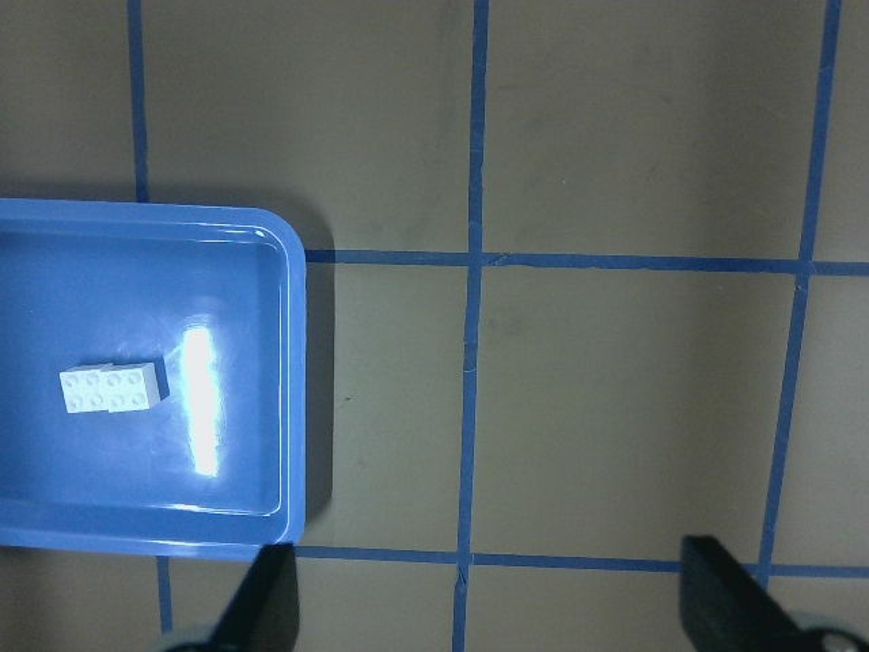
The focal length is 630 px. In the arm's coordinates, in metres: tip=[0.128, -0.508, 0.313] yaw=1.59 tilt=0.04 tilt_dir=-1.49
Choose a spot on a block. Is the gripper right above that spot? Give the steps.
Block: at (79, 381)
Spot straight below the gripper: (470, 354)
Gap right in the image ≈ -0.292 m
Gap up in the image ≈ -0.011 m
Image right, in the arm's axes = (cos(yaw), sin(yaw)) = (cos(1.59), sin(1.59)) = (-0.019, 1.000)
Image up, in the arm's axes = (-sin(yaw), cos(yaw)) = (-1.000, -0.019)
Move = gap right · image right + gap up · image up = -0.292 · (-0.019, 1.000) + (-0.011) · (-1.000, -0.019) = (0.017, -0.292) m
New position = tip + move = (0.128, -0.508) + (0.017, -0.292) = (0.145, -0.800) m
Length of the move = √(0.017² + (-0.292)²) = 0.292 m
Lined up (within 0.02 m)? 0.292 ≥ 0.02, so no
